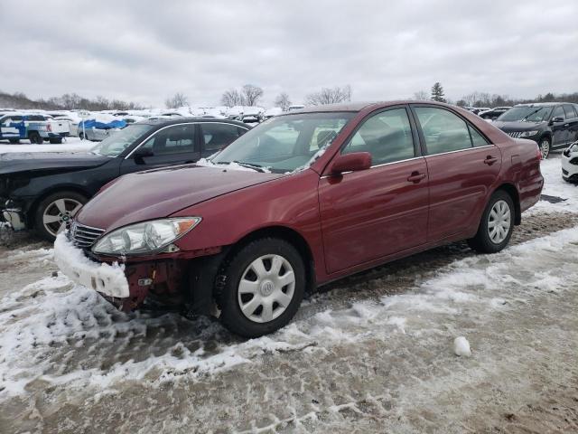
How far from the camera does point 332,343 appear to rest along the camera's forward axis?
9.55 ft

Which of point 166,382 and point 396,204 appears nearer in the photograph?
point 166,382

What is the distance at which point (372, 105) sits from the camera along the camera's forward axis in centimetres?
377

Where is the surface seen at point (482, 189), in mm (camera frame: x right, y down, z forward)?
(1906, -271, 4293)

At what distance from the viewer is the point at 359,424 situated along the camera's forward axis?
2172 mm

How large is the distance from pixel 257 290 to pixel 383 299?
1192 millimetres

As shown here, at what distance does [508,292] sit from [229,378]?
2.45 m

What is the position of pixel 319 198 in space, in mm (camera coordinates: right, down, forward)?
(216, -132, 3113)

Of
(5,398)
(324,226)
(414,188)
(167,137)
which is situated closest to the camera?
(5,398)

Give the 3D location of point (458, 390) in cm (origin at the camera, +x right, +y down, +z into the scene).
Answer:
(94, 96, 242)

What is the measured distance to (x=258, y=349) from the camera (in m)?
2.85

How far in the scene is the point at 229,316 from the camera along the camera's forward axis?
2799 mm

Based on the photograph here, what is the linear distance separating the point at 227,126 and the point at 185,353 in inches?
178

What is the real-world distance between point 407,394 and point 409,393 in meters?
0.02

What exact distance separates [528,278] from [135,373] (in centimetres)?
338

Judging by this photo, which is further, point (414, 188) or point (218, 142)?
point (218, 142)

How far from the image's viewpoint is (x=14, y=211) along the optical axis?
203 inches

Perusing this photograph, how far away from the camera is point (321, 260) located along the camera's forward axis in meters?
3.19

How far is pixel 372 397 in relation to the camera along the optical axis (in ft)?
7.77

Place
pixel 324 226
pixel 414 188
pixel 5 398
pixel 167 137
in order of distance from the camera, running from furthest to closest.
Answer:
pixel 167 137 → pixel 414 188 → pixel 324 226 → pixel 5 398

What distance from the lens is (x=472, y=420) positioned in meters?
2.18

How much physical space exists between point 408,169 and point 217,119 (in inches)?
152

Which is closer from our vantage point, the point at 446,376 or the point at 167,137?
the point at 446,376
